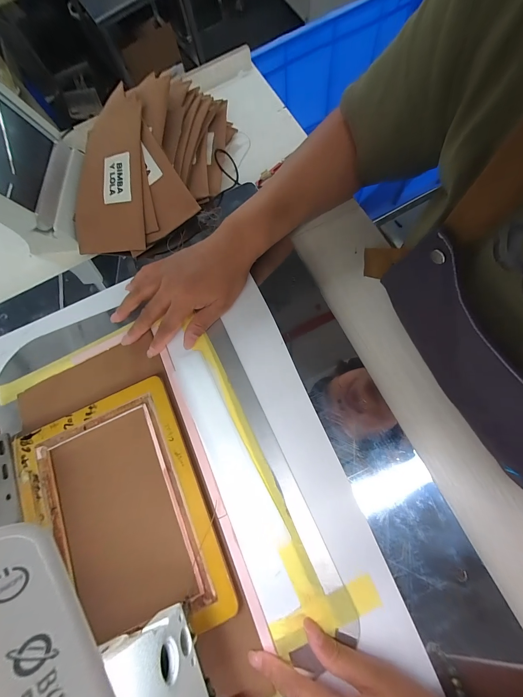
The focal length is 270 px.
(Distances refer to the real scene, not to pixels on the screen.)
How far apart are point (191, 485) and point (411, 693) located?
0.749 ft

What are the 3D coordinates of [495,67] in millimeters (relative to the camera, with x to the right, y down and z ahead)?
(141, -169, 160)

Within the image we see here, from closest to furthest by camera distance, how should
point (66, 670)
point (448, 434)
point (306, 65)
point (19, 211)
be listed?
point (66, 670) < point (448, 434) < point (19, 211) < point (306, 65)

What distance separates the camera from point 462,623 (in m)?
0.225

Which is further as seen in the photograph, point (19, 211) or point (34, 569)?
point (19, 211)

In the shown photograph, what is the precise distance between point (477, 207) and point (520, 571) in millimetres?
309

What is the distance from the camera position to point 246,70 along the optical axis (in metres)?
0.466

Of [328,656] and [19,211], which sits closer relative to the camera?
[328,656]

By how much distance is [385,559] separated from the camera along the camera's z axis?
24.1cm

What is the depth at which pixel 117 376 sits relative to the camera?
1.054 feet

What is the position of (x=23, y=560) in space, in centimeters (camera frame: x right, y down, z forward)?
(-8.4, 7.5, 9.5)

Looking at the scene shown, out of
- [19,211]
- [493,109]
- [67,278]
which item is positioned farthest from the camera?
[67,278]

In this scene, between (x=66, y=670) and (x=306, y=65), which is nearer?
(x=66, y=670)

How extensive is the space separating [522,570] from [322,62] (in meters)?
0.923

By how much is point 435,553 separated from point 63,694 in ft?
0.913

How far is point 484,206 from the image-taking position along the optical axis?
170 mm

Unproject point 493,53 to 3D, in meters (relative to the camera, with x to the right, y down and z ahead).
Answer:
(0.138, -0.176, 0.159)

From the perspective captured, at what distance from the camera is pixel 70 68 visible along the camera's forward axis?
5.788 ft

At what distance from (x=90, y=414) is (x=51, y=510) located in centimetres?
9.7

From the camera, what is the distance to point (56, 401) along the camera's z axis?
31.9 centimetres

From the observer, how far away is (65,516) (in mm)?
269

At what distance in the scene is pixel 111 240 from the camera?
361 millimetres

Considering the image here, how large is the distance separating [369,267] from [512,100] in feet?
0.487
